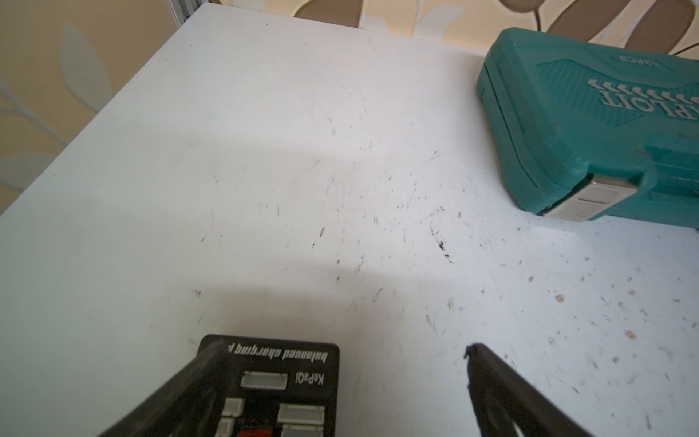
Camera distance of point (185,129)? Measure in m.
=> Somewhere near 0.212 meters.
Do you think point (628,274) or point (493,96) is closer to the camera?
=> That would be point (628,274).
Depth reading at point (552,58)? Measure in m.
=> Somewhere near 0.228 meters.
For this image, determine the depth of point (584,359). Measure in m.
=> Maybe 0.150 meters.
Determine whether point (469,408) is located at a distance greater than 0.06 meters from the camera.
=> Yep.
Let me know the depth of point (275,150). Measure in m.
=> That's 0.210 meters.
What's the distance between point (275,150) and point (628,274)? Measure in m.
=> They're about 0.290 meters apart.
